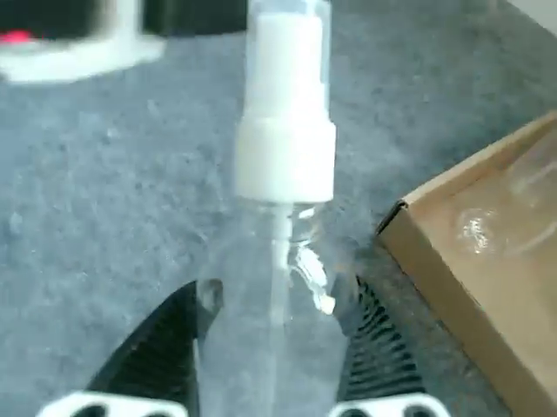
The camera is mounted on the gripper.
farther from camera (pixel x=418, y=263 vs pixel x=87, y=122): pixel x=87, y=122
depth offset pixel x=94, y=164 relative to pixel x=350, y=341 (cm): 14
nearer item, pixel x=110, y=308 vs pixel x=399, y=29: pixel x=110, y=308
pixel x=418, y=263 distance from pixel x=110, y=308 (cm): 16
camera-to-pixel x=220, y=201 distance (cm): 23
